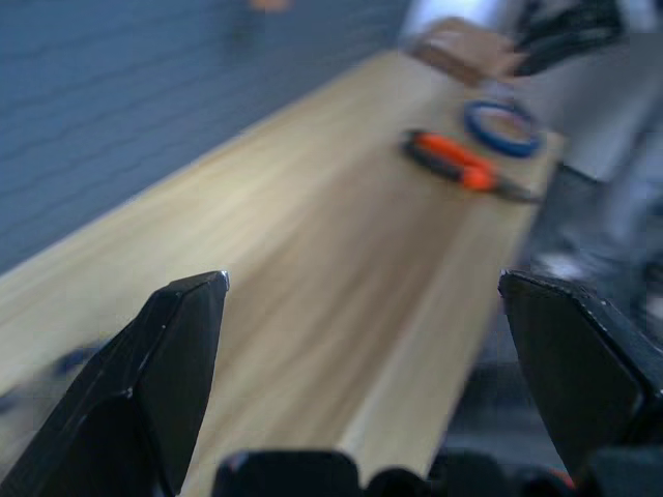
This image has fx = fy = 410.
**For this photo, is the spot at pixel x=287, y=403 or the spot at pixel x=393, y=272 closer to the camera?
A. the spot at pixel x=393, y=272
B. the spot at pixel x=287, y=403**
B.

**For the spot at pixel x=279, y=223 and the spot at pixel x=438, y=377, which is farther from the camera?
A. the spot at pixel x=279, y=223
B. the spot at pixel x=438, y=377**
A.

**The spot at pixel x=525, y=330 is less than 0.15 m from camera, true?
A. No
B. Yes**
B.

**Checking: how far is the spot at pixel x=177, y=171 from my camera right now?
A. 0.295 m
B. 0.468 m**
B.

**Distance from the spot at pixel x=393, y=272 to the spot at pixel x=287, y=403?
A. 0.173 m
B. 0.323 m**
A.

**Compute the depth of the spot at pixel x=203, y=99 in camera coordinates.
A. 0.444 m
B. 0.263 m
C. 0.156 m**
A.

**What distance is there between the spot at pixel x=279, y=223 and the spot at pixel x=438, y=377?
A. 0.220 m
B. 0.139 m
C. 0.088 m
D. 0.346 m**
A.

